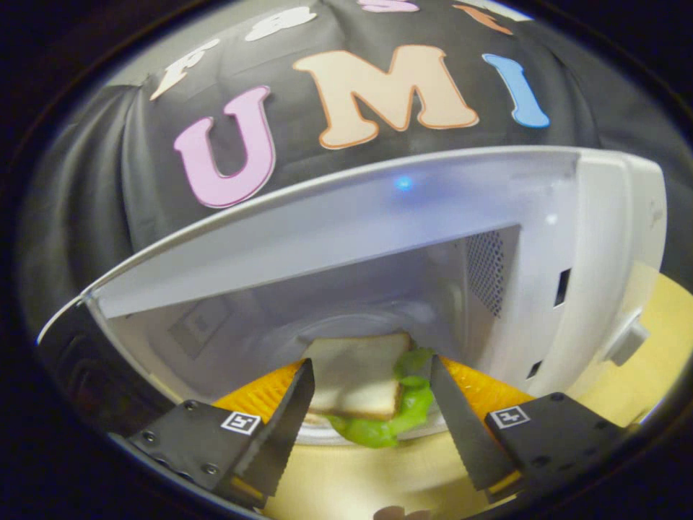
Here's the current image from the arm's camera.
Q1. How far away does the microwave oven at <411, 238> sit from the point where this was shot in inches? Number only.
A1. 3.1

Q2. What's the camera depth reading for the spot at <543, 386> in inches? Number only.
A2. 4.2

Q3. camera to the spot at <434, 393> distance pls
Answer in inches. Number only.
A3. 4.8

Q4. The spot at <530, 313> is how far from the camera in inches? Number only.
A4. 3.6

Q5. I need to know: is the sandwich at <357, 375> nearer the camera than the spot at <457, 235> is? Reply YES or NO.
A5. NO

